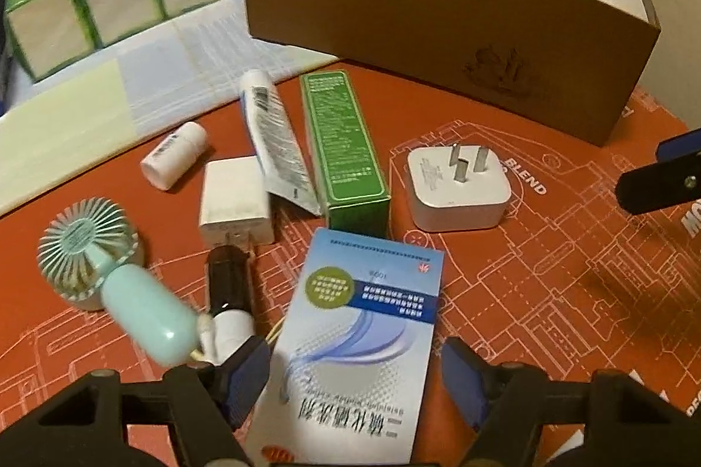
From which side of the photo should a sideways-moving cover start so that the mint hand fan stays visible longer than the dark small bottle at (231, 283), right or left? Answer: right
Is the strip of image to the left of the small white bottle at (172, 154) narrower than the strip to its right? Answer: yes
If I tell someone standing where the camera is to look left of the mint hand fan to find the white charger, is that correct advice? Answer: no
